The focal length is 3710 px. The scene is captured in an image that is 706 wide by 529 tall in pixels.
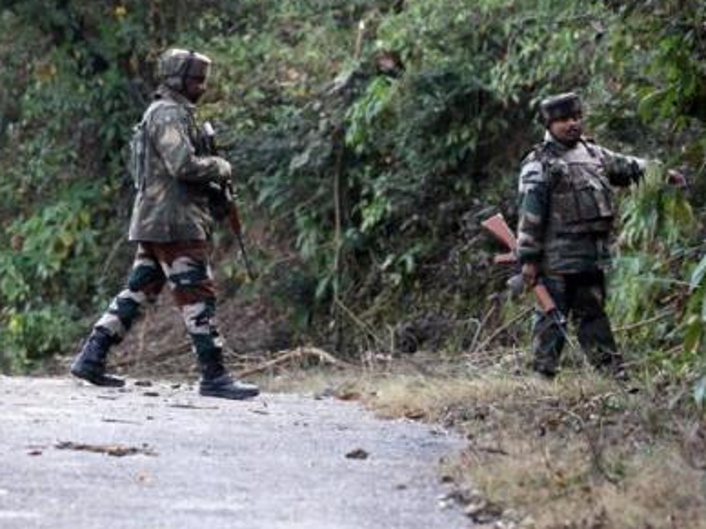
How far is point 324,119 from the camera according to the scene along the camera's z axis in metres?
33.7

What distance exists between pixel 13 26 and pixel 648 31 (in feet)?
67.2

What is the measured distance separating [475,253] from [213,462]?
15.0m

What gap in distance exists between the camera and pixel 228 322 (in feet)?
118

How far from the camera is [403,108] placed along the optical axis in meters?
31.6

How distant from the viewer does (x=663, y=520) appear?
1237 centimetres

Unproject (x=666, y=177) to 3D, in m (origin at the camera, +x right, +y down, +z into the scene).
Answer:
(1.58, -0.44, 18.71)

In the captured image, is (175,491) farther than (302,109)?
No

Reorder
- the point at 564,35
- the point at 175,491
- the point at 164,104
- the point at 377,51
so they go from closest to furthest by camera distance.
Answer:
1. the point at 175,491
2. the point at 164,104
3. the point at 564,35
4. the point at 377,51

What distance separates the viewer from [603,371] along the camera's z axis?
2056 centimetres

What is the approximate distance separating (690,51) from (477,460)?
3010 mm

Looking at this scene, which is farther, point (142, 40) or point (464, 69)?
point (142, 40)

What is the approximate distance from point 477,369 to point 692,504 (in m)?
12.0

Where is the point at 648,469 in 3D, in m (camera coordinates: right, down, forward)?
(1.10, 0.77, 13.83)

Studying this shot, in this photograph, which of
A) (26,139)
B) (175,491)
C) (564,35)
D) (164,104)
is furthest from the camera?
(26,139)

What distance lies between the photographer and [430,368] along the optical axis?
2674 centimetres

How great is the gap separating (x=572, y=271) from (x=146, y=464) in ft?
19.5

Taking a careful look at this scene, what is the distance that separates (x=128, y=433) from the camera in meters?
17.8

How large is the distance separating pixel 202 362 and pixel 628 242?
3.14 m

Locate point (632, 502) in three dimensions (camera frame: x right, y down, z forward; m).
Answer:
(0.96, 0.82, 12.82)

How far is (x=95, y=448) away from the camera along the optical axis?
1655cm

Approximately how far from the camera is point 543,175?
2136 cm
